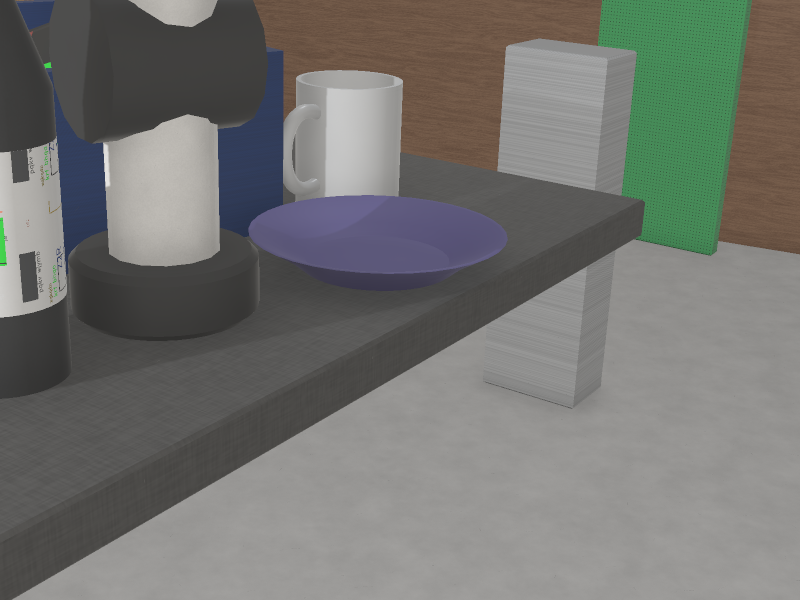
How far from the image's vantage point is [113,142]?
594 mm

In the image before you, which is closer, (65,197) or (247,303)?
(247,303)

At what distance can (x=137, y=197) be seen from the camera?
598 millimetres

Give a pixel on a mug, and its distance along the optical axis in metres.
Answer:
(344, 135), 0.798 metres

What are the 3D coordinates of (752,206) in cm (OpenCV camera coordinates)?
(95.7, -25.4, 317.6)

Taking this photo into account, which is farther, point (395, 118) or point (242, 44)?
point (395, 118)

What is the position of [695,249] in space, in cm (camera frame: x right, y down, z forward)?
(79.1, -13.5, 313.4)

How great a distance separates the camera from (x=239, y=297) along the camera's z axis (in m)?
0.621

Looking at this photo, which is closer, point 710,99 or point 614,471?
point 614,471

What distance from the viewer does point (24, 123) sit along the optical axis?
1.648ft

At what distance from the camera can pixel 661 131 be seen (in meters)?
3.096

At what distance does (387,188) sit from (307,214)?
78 mm

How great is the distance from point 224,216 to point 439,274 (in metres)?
0.165

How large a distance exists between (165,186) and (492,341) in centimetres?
170.5

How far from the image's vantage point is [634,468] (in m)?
2.004

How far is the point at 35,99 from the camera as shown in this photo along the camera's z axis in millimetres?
504

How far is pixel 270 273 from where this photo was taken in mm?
710

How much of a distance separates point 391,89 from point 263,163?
0.347 ft
